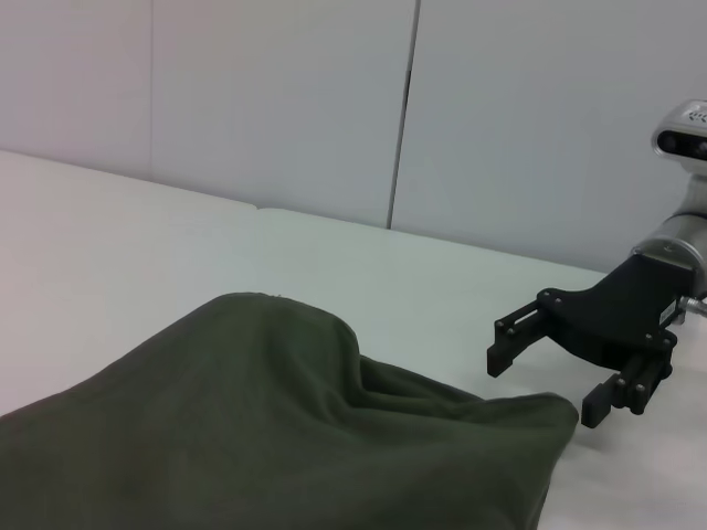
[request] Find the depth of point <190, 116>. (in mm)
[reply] 913mm
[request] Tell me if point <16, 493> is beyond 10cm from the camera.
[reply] yes
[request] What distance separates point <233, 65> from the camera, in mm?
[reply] 869mm
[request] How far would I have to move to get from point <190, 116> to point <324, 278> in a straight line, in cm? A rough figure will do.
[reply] 39cm
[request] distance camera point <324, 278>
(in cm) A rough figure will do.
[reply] 65cm
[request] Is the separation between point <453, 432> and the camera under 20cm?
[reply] no
